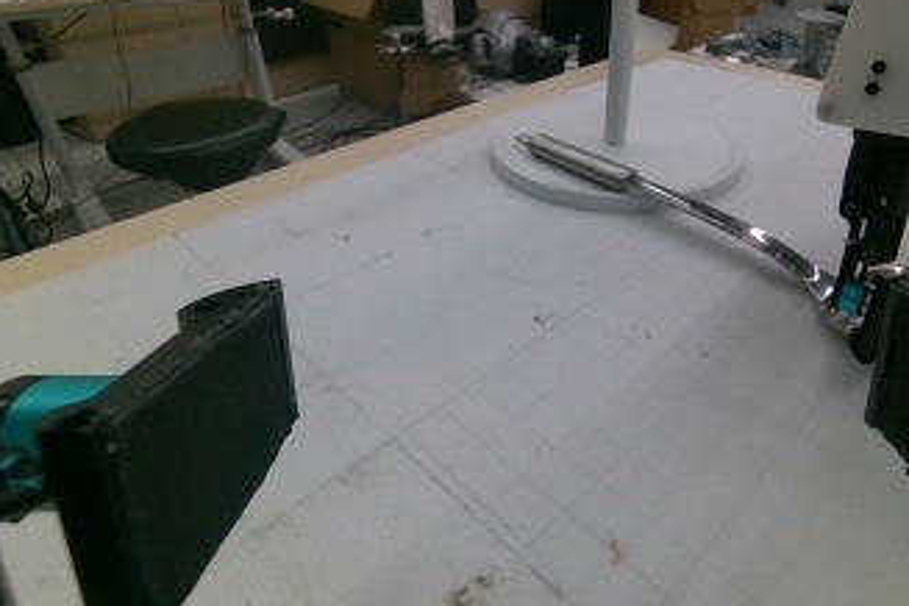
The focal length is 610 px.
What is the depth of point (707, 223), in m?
0.43
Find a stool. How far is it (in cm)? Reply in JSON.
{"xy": [193, 143], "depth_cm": 107.5}
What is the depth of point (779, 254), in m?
0.36
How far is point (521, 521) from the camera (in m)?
0.23
